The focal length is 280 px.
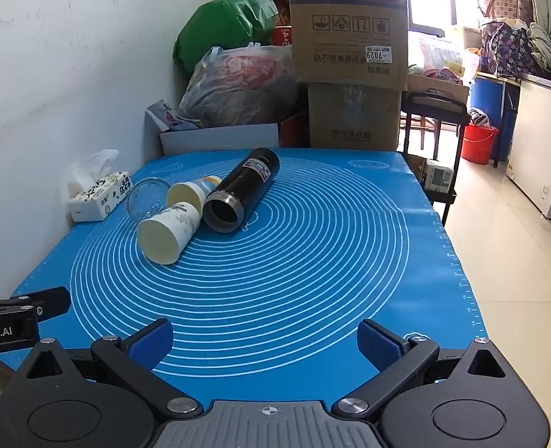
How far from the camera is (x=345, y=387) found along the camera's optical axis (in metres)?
0.215

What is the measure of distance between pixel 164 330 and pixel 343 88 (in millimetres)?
732

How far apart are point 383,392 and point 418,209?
454 mm

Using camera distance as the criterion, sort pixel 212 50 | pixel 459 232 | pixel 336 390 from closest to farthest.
pixel 336 390
pixel 212 50
pixel 459 232

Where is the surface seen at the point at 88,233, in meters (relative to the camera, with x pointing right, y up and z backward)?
(-0.361, -0.009, -0.479)

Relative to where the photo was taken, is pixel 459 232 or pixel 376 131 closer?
pixel 376 131

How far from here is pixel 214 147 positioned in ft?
2.577

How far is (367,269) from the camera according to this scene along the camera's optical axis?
0.341 meters

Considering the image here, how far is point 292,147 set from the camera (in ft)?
2.453

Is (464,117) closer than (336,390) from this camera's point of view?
No

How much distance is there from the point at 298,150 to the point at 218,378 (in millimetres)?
606

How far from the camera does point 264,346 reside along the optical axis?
10.26 inches

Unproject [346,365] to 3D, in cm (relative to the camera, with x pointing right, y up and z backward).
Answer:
(6.5, -12.6, -23.4)

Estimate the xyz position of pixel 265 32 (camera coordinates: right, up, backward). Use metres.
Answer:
(-0.031, 0.725, -0.916)

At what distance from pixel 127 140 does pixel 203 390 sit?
698 millimetres

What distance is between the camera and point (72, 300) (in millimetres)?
324

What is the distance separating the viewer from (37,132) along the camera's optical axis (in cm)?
40.2

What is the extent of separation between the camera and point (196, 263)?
1.233ft

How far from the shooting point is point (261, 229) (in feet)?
1.415

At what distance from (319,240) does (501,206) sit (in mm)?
1627

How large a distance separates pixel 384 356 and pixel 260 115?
749 millimetres

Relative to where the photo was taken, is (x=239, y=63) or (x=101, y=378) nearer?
(x=101, y=378)

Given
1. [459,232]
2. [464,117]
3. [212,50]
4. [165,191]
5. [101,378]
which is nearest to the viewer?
[101,378]
